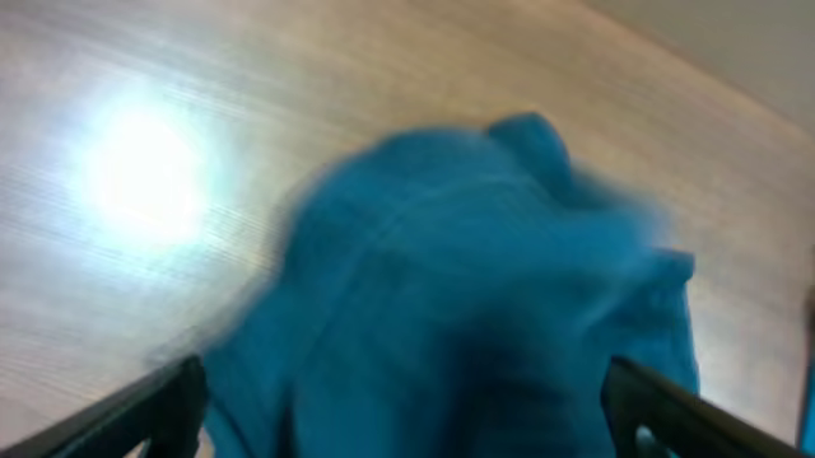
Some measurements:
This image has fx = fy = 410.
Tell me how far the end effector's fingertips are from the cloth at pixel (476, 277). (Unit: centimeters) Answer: The gap between the jaw tips and the cloth at pixel (476, 277) is about 27.8 cm.
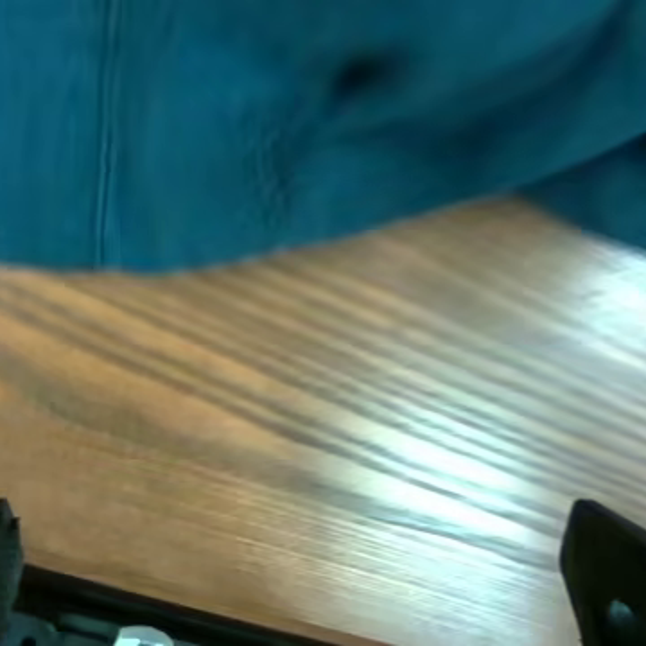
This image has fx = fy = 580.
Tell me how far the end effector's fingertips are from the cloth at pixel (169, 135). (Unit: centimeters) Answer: The gap between the jaw tips and the cloth at pixel (169, 135) is about 13.6 cm.
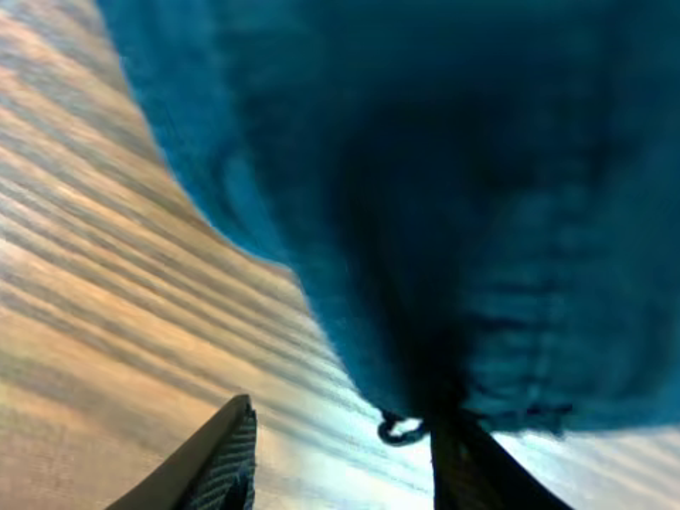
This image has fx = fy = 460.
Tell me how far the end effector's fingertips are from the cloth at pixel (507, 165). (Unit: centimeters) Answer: The gap between the jaw tips and the cloth at pixel (507, 165) is about 6.7 cm.
